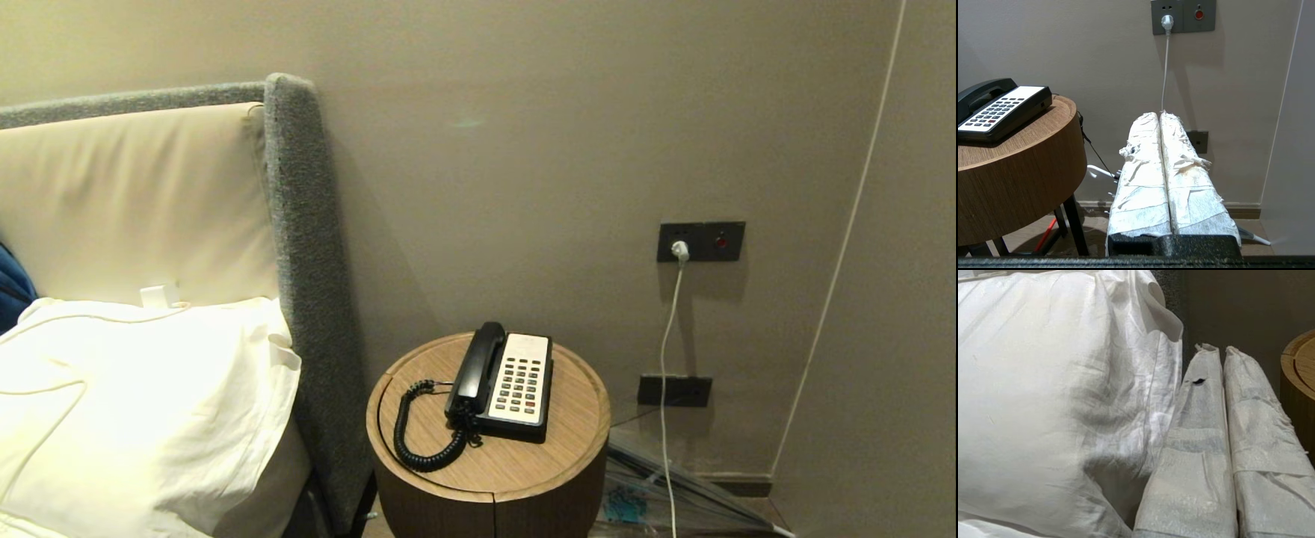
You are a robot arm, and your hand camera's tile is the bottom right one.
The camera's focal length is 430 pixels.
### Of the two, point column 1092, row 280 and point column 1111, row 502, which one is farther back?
point column 1092, row 280

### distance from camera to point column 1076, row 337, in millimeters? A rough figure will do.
447

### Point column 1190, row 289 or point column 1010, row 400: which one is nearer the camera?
point column 1010, row 400

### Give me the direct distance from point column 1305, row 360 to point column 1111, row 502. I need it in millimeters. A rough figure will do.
326

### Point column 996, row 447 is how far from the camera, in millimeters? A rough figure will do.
341

